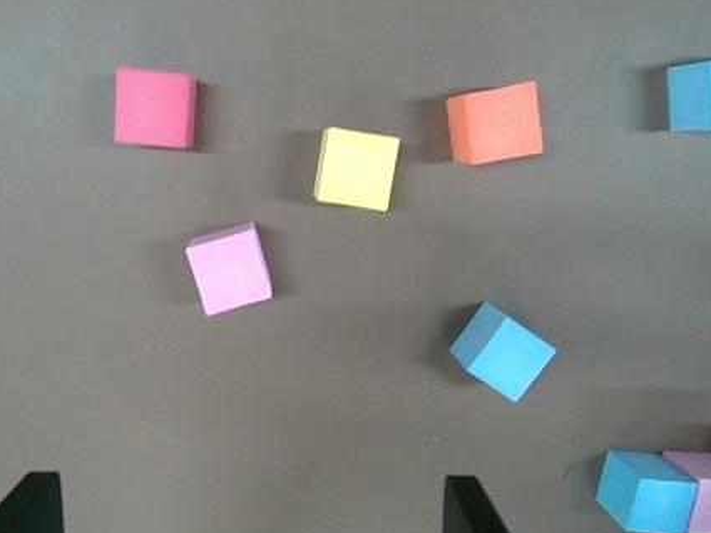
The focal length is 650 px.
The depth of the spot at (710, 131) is 65.8 centimetres.
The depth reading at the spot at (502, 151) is 56.9 centimetres.
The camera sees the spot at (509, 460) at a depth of 69.9 centimetres.
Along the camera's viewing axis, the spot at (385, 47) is 59.7 centimetres out.
